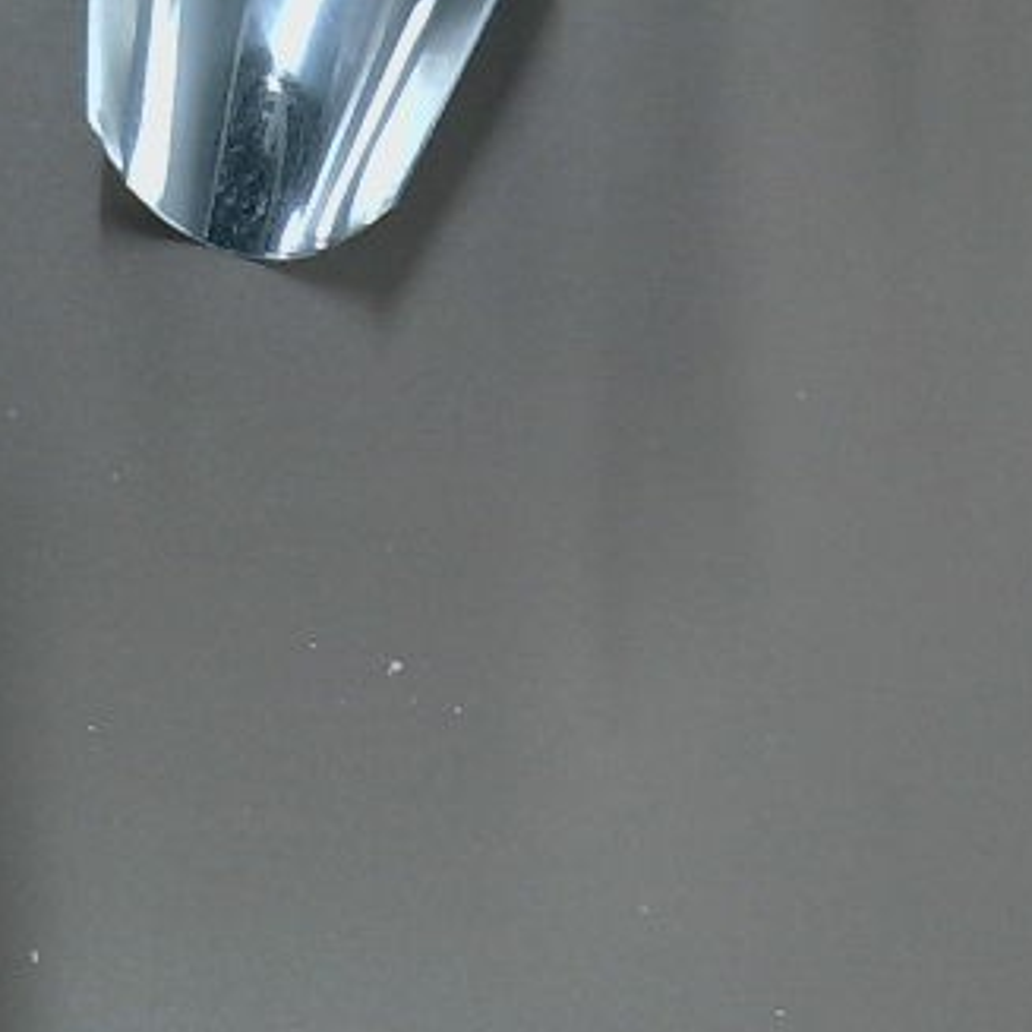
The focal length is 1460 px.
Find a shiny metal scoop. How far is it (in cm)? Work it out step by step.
Pixel: (272, 61)
Edges: (89, 89), (452, 89)
Apparent span = 452 - 89 = 363 px
Actual span ≈ 7.7 cm
Depth = focal length · actual span / apparent span = 1460 · 7.7 / 363 = 31.0 cm
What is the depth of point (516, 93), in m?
0.331
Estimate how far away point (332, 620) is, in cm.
33.2
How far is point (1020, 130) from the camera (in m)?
0.339
